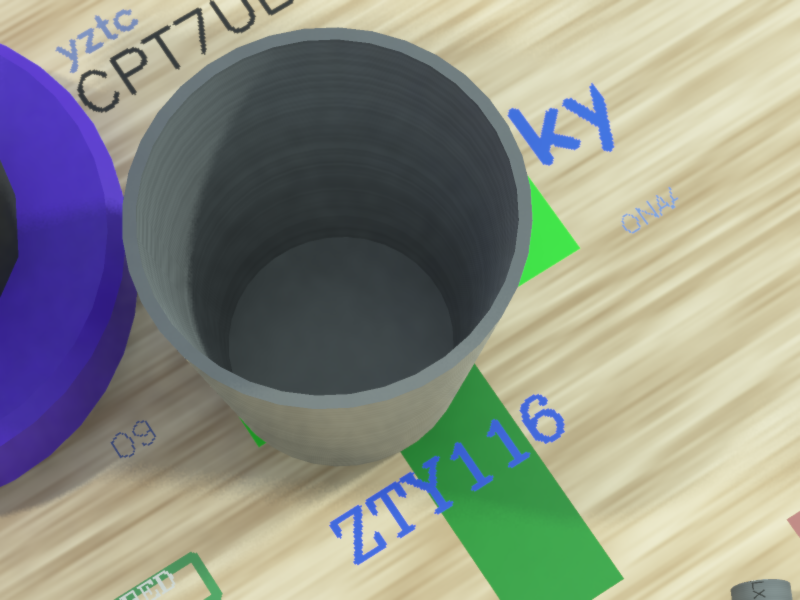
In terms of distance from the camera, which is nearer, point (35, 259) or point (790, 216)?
point (35, 259)

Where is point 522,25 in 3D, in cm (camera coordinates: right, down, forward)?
(3.2, -7.2, 64.1)

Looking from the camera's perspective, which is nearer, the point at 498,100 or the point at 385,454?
the point at 385,454

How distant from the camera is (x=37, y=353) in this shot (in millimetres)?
575

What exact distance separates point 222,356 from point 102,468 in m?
0.04

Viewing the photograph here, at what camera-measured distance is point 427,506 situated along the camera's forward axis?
0.60 m

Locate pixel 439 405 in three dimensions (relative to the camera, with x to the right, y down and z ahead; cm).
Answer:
(0.9, 2.5, 56.6)

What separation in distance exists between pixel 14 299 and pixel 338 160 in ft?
0.28

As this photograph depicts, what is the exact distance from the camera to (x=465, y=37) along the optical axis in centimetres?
64.0

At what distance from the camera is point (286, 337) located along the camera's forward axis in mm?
608

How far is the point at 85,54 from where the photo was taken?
0.64m

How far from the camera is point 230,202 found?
1.905 ft

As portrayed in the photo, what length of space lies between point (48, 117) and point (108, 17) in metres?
0.06

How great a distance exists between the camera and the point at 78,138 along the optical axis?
59.4cm

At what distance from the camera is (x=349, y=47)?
54.2 centimetres

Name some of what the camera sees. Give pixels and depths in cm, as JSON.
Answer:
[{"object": "cup", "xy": [329, 236], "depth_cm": 61.7}]

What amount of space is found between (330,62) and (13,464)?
127 mm

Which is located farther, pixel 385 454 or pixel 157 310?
pixel 385 454
